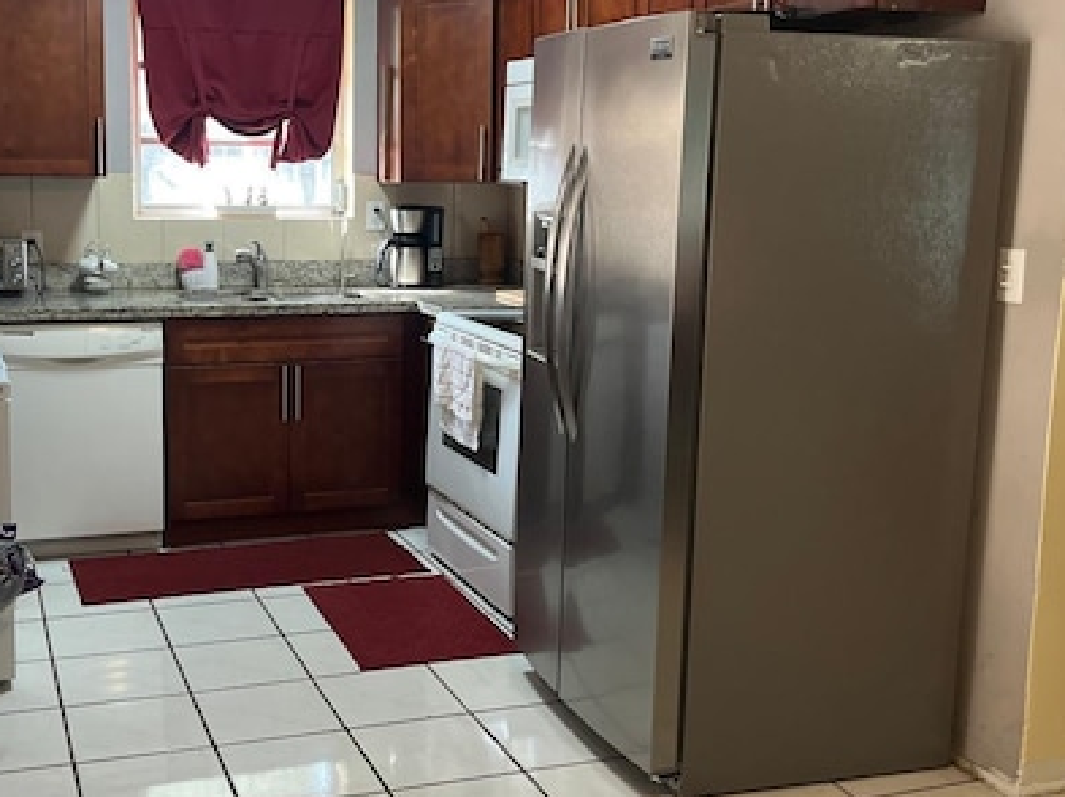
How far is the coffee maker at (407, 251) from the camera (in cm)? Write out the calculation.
Opposite edges: (411, 204), (411, 288)
Real span ≈ 34.1 cm
Span in pixels = 288 - 204 = 84 px
Focal length ≈ 1290 px
Depth = focal length × real span / span in pixels = 1290 × 34.1 / 84 = 523.7 cm
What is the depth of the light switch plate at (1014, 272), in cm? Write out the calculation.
Opposite edges: (1014, 247), (1010, 305)
Real span ≈ 12.9 cm
Span in pixels = √((1014 - 1010)² + (305 - 247)²) = 58 px
Depth = focal length × real span / span in pixels = 1290 × 12.9 / 58 = 286.9 cm
